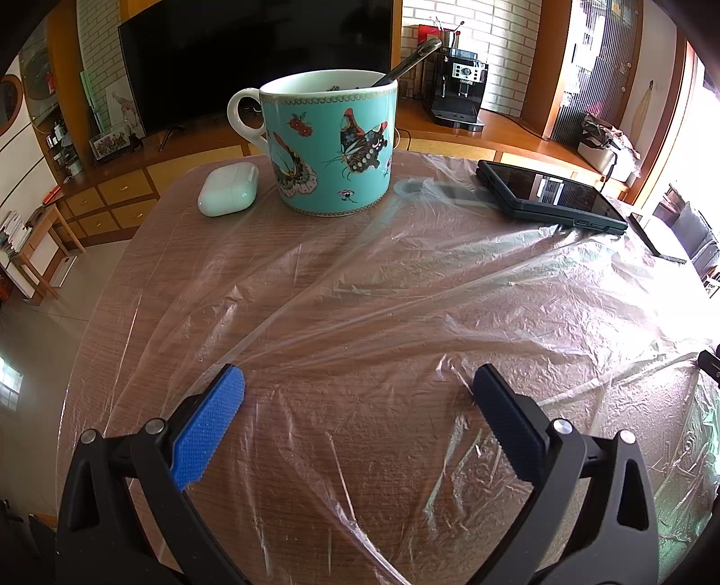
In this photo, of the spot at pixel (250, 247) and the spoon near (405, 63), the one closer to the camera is the spoon near (405, 63).
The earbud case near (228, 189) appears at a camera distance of seventeen centimetres.
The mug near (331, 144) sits thirteen centimetres from the camera.
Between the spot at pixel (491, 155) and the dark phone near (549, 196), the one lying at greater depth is the spot at pixel (491, 155).
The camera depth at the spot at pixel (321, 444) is ten centimetres.
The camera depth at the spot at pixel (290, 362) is twelve centimetres.
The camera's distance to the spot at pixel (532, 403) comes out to seven centimetres.
